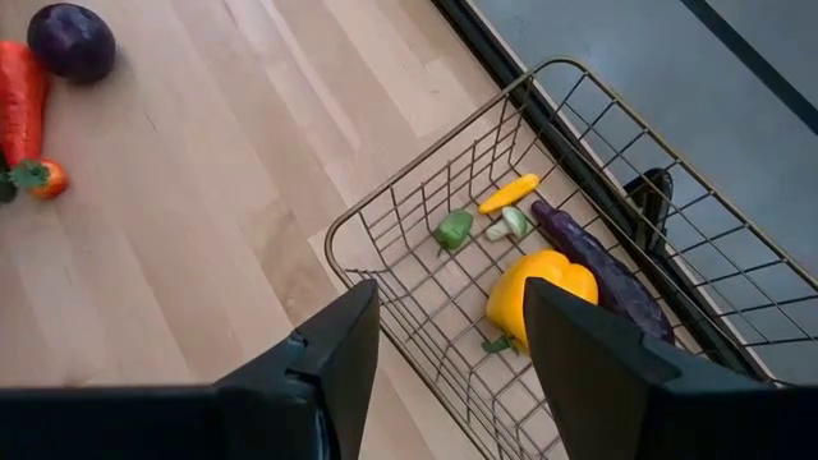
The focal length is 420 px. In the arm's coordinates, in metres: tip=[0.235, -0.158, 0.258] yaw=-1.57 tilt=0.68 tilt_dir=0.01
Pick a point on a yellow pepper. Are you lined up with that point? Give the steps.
Yellow pepper: pixel (513, 293)
Spot straight below the gripper: (421, 347)
Gap right in the image ≈ 0.066 m
Gap up in the image ≈ 0.036 m
Image right, in the arm's axes = (cos(yaw), sin(yaw)) = (cos(-1.57), sin(-1.57)) = (0.001, -1.000)
Image up, in the arm's axes = (-sin(yaw), cos(yaw)) = (1.000, 0.001)
Move = gap right × image right + gap up × image up = 0.066 × (0.001, -1.000) + 0.036 × (1.000, 0.001) = (0.036, -0.066) m
Goal = tip + move = (0.235, -0.158) + (0.036, -0.066) = (0.271, -0.224) m
Distance to move = √(0.036² + (-0.066)²) = 0.075 m
Lined up (within 0.02 m)? 0.075 ≥ 0.02, so no
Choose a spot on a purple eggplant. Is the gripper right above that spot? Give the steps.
Purple eggplant: pixel (601, 267)
Spot straight below the gripper: (421, 347)
Gap right in the image ≈ 0.146 m
Gap up in the image ≈ 0.061 m
Image right, in the arm's axes = (cos(yaw), sin(yaw)) = (cos(-1.57), sin(-1.57)) = (0.001, -1.000)
Image up, in the arm's axes = (-sin(yaw), cos(yaw)) = (1.000, 0.001)
Move = gap right × image right + gap up × image up = 0.146 × (0.001, -1.000) + 0.061 × (1.000, 0.001) = (0.061, -0.146) m
Goal = tip + move = (0.235, -0.158) + (0.061, -0.146) = (0.296, -0.304) m
Distance to move = √(0.061² + (-0.146)²) = 0.158 m
Lined up (within 0.02 m)? 0.158 ≥ 0.02, so no
